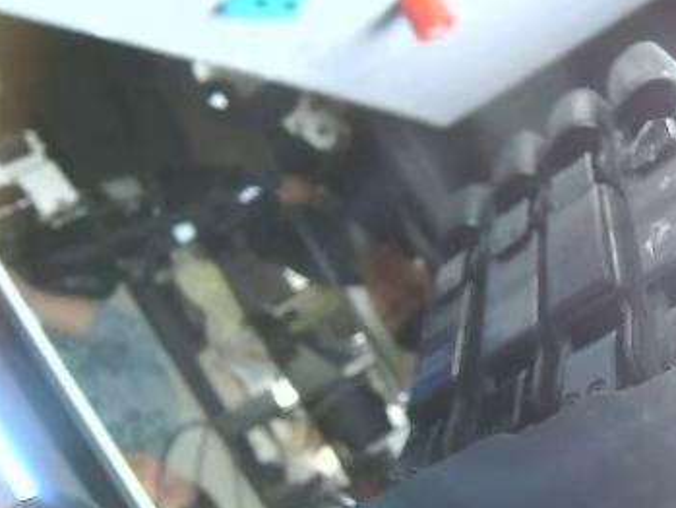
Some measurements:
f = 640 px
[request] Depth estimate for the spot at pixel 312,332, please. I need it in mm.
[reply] 2536 mm
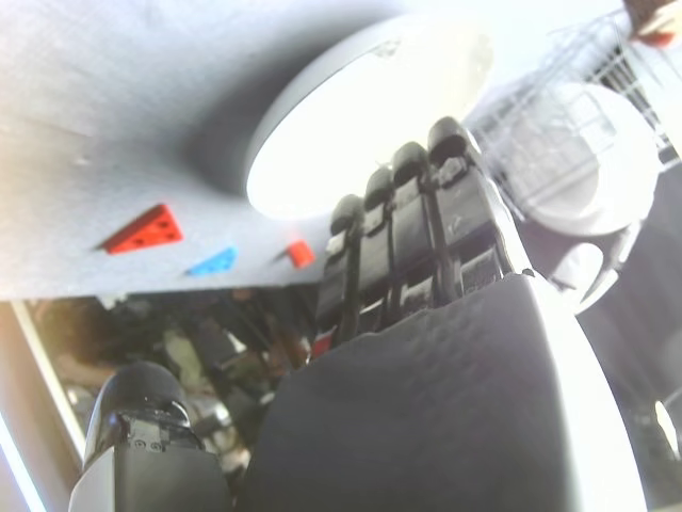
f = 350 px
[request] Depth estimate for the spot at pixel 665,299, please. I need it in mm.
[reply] 852 mm
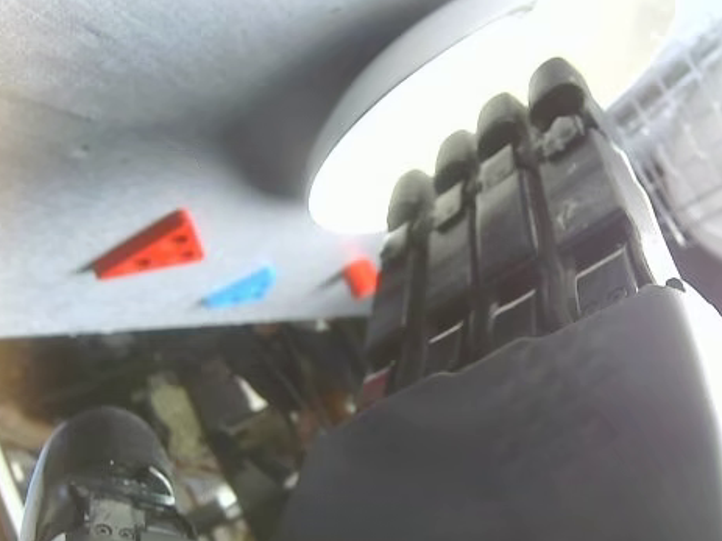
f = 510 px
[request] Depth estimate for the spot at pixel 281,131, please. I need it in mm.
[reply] 222 mm
